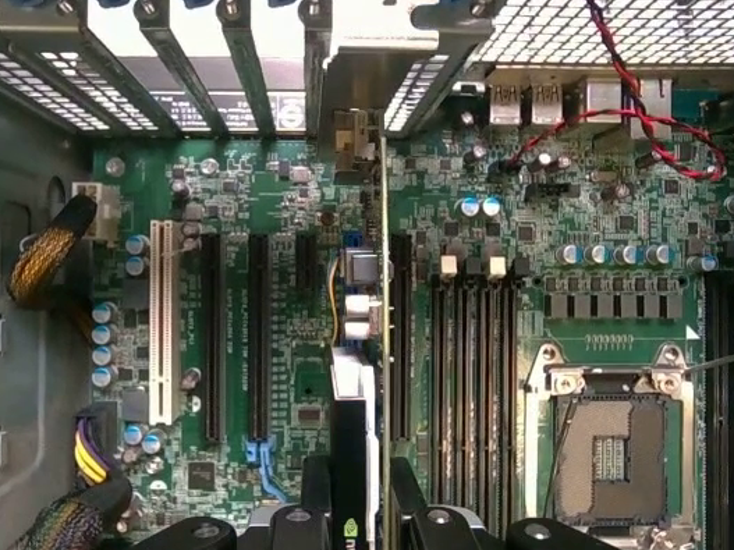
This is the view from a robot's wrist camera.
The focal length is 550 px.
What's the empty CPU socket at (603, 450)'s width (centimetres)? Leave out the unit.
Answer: 4.9
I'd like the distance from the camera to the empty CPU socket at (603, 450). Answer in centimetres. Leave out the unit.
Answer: 24.3
